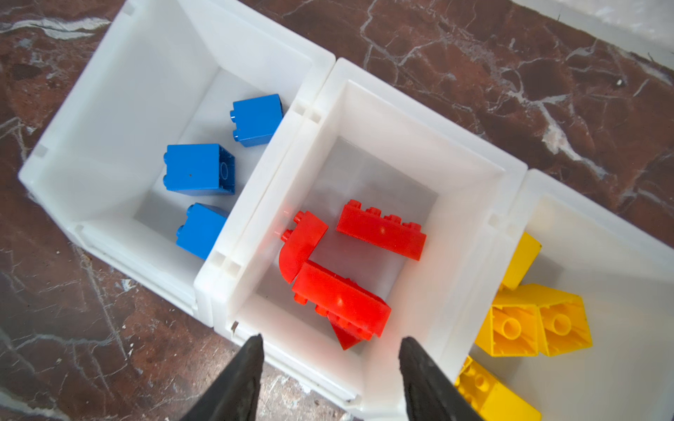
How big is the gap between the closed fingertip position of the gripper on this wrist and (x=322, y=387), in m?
0.097

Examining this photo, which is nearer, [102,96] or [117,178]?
[102,96]

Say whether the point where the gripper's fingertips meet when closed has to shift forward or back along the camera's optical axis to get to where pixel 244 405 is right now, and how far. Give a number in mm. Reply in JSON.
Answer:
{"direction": "back", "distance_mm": 19}

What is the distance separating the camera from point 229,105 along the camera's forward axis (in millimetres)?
210

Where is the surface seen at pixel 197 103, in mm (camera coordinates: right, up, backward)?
(-114, 89, -208)

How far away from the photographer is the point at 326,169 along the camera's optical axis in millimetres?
206

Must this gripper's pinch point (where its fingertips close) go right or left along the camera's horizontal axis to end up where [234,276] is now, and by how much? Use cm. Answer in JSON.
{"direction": "left", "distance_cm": 4.8}

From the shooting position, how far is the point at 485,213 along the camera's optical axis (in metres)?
0.130

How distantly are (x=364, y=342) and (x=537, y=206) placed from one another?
0.494ft

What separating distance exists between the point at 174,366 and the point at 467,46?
36.8 centimetres

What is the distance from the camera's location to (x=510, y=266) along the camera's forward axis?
0.170 meters

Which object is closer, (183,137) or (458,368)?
(458,368)

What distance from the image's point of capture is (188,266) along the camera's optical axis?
181mm

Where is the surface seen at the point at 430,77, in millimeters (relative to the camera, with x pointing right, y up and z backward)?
(93, 114, -216)

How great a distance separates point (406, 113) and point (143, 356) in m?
0.266

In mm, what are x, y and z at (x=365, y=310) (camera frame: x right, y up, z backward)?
(23, -60, -152)

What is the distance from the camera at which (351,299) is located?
0.503 feet

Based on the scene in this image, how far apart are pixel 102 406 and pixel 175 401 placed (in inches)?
2.36

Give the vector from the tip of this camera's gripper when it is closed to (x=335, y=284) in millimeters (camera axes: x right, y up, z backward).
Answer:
(5, 6, -60)

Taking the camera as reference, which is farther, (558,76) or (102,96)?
(558,76)

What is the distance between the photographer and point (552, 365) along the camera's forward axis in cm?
17.7

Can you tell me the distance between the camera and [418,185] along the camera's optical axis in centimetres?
20.5

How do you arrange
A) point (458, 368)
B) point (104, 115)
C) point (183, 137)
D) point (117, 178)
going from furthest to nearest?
point (183, 137) → point (117, 178) → point (104, 115) → point (458, 368)

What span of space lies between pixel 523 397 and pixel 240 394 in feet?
0.741

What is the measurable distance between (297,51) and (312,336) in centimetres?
18.2

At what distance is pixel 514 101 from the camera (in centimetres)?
21.5

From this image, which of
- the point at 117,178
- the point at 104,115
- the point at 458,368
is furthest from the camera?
the point at 117,178
